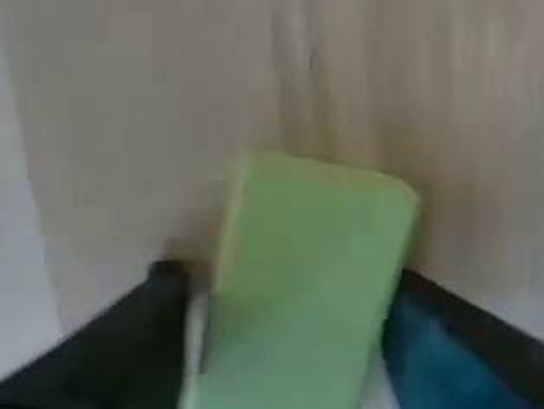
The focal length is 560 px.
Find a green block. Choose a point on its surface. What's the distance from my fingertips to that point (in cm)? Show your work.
Where the fingertips would meet: at (291, 290), depth ≈ 11.0 cm
Green block: at (317, 224), depth ≈ 7.8 cm
Ahead = object depth − fingertip depth = 7.8 − 11.0 = -3.2 cm
Right of the fingertips ≈ 0.1 cm
Down from the fingertips ≈ -1.5 cm
Total distance = √(ahead² + right² + down²) = √((-3.2)² + 0.1² + (-1.5)²) = 3.5 cm
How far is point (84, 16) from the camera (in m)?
0.08
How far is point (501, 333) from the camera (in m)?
0.07
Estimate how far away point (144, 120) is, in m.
0.08
